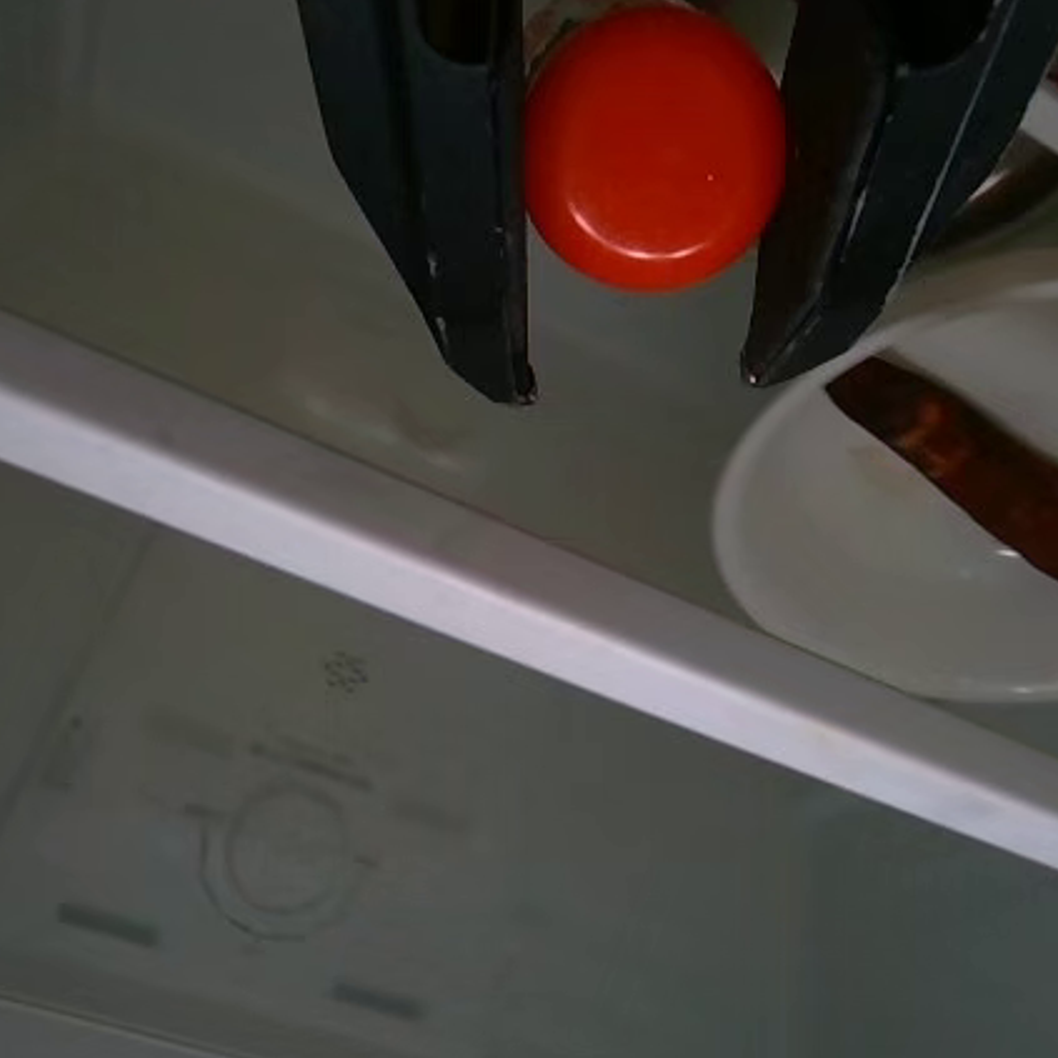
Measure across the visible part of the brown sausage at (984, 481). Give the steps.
Real span ≈ 2.4 cm
Opposite edges: (964, 509), (1017, 436)
Span in pixels = √((1017 - 964)² + (509 - 436)²) = 90 px
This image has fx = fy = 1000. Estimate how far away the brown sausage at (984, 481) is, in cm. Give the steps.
Depth = focal length × real span / span in pixels = 1000 × 2.4 / 90 = 26.7 cm
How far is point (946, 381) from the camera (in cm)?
24.6
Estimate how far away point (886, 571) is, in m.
0.29
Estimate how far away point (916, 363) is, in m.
0.24
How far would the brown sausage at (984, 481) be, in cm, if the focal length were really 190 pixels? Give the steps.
Depth = focal length × real span / span in pixels = 190 × 2.4 / 90 = 5.1 cm
